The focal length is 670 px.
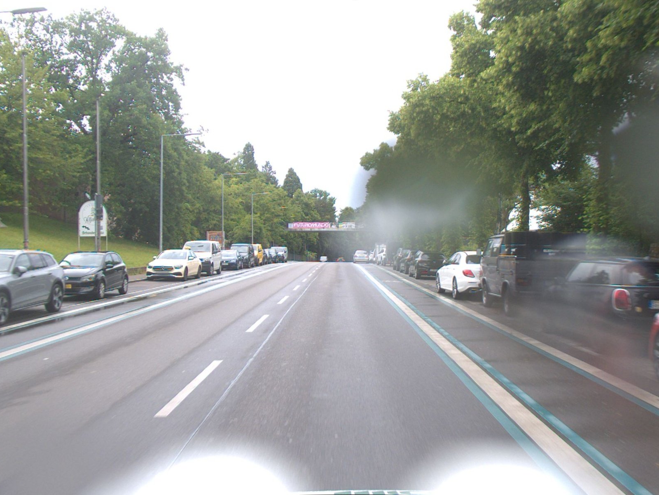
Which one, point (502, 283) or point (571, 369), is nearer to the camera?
point (571, 369)

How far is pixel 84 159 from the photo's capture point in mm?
50706

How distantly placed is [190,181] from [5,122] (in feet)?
62.2

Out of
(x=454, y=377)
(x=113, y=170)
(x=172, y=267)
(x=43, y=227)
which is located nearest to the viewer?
(x=454, y=377)

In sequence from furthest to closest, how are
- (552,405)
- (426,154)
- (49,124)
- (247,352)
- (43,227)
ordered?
(43,227), (49,124), (426,154), (247,352), (552,405)

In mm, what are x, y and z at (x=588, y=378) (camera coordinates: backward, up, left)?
(-7836, -1486, -3088)

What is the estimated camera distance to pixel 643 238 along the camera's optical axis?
1186 inches

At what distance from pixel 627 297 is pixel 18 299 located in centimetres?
1219

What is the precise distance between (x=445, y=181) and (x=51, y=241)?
25172mm

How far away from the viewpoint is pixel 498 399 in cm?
670

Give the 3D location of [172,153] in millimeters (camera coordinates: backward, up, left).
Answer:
(-53586, 7180, 12504)

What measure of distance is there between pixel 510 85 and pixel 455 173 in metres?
18.1

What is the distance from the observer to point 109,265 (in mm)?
21660

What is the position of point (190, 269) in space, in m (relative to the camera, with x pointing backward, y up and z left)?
(-33.43, -1.06, 6.94)

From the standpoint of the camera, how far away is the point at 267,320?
532 inches

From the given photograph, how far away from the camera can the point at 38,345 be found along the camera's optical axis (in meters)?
10.9

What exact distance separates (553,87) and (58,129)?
1576 inches

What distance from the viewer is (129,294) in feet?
74.1

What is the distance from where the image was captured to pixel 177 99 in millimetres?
59268

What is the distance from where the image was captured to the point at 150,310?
54.1 ft

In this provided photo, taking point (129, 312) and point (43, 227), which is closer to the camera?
point (129, 312)

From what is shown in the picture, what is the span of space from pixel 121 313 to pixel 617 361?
37.2 ft

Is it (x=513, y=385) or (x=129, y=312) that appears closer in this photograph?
(x=513, y=385)
